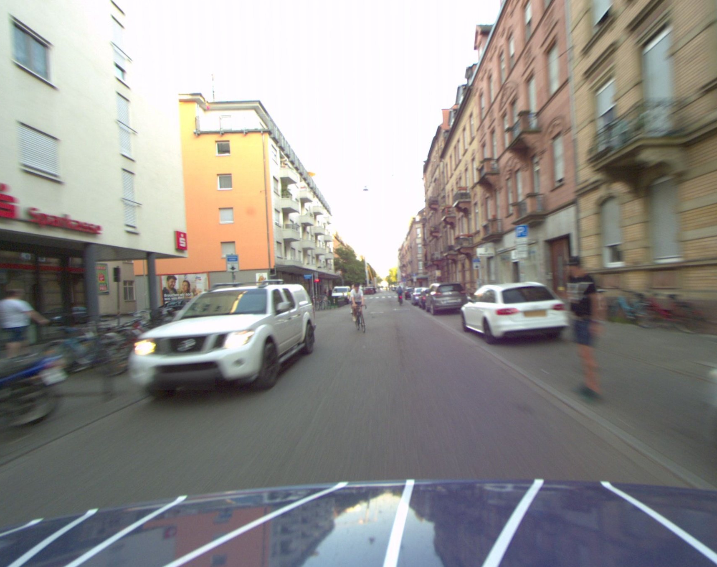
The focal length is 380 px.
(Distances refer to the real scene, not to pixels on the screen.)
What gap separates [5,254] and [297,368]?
1030 cm

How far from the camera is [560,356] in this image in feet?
23.7

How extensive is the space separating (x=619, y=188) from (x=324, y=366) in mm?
9633

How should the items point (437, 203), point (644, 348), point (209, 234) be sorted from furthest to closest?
point (437, 203)
point (209, 234)
point (644, 348)

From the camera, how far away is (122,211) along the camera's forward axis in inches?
597

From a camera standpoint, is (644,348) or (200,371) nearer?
(200,371)

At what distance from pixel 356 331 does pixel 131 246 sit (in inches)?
349

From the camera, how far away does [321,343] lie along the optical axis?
1200cm

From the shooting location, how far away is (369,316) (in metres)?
21.1

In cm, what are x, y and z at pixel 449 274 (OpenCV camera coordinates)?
(1070, -96, 4252)

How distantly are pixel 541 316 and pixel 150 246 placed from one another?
15134 mm

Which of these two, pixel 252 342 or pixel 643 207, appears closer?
pixel 252 342

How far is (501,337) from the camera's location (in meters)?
7.97

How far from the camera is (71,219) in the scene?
42.1 ft

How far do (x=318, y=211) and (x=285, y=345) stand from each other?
148 feet

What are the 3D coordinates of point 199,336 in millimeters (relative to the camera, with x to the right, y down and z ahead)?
(-2265, 781, 5942)

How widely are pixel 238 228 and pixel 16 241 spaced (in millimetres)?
20877

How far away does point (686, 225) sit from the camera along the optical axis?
7742 millimetres

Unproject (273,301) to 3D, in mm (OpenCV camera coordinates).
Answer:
(-1583, 353, 7698)

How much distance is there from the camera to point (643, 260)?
9.29 metres

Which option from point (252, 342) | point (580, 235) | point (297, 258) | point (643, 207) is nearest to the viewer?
point (252, 342)

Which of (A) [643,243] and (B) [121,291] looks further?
(B) [121,291]

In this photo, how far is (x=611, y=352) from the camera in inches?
276
